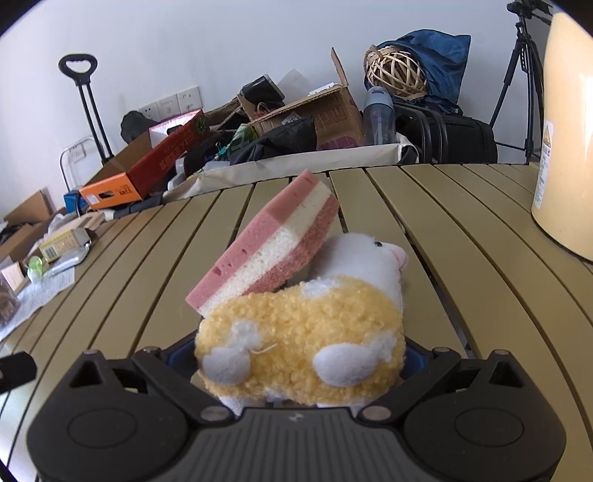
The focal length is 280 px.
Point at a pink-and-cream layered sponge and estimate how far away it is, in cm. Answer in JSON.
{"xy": [267, 245], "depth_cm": 12.3}
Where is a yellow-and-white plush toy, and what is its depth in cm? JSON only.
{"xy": [300, 337], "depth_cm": 9.2}
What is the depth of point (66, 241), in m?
0.371
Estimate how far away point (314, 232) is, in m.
0.129
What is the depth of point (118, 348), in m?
0.183
